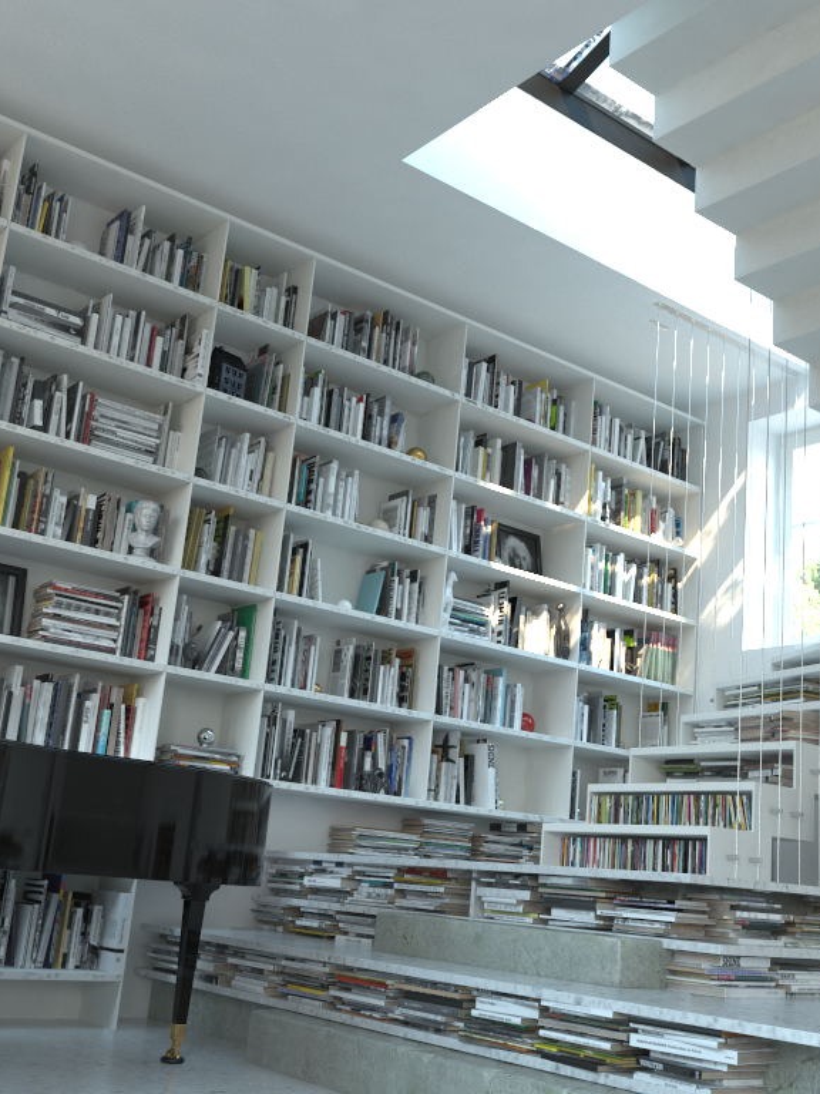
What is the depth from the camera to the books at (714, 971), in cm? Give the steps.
Opposite edges: (666, 971), (777, 974)
Actual size parallel to the image plane ≈ 30.2 cm
Size in the image = sqrt((777 - 666)^2 + (974 - 971)^2) = 111 px
Focal length ≈ 1260 px
Depth = focal length * actual size / size in the image = 1260 * 30.2 / 111 = 342.8 cm
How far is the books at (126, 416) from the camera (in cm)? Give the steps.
Opposite edges: (93, 410), (160, 419)
Actual size parallel to the image plane ≈ 26.4 cm
Size in the image = sqrt((160 - 93)^2 + (419 - 410)^2) = 68 px
Depth = focal length * actual size / size in the image = 1260 * 26.4 / 68 = 489.2 cm
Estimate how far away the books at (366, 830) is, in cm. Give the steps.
Opposite edges: (329, 833), (417, 834)
Actual size parallel to the image plane ≈ 37.8 cm
Size in the image = sqrt((417 - 329)^2 + (834 - 833)^2) = 88 px
Depth = focal length * actual size / size in the image = 1260 * 37.8 / 88 = 541.2 cm
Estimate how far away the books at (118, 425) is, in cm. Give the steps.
Opposite edges: (91, 426), (158, 430)
Actual size parallel to the image plane ≈ 26.1 cm
Size in the image = sqrt((158 - 91)^2 + (430 - 426)^2) = 67 px
Depth = focal length * actual size / size in the image = 1260 * 26.1 / 67 = 490.8 cm
